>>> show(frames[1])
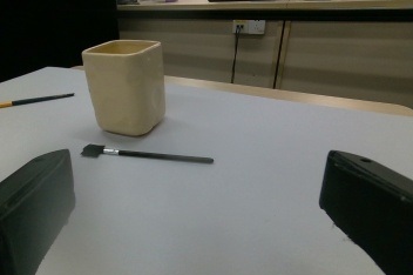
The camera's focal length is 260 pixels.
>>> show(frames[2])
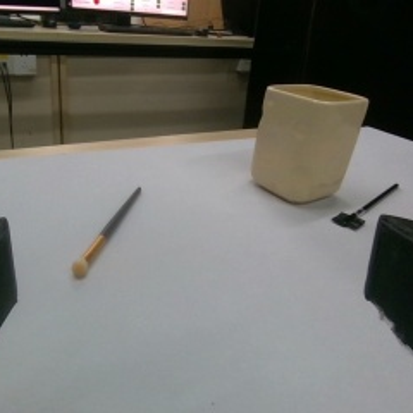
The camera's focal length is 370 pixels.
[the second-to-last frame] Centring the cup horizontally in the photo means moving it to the right.
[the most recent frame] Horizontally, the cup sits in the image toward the right.
